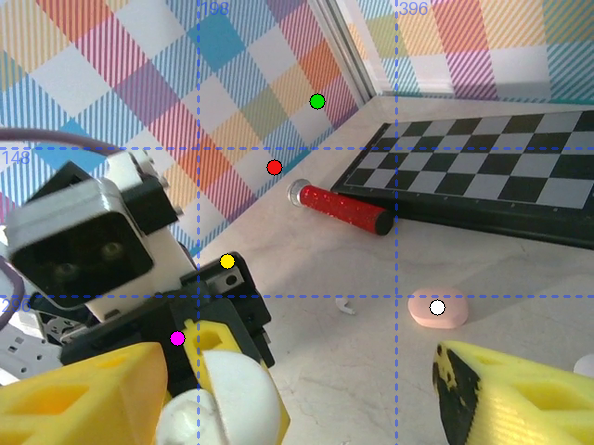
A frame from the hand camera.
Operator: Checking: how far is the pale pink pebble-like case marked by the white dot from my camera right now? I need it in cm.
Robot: 37.9
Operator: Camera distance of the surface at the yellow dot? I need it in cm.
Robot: 19.4
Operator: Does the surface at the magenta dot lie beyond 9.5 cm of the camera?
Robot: Yes
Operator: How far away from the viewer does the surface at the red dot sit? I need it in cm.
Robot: 86.9
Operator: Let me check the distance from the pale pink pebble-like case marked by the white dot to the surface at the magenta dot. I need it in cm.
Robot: 29.1
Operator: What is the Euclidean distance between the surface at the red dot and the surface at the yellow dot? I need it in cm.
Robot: 69.2
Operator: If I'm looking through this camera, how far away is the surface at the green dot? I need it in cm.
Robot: 87.1
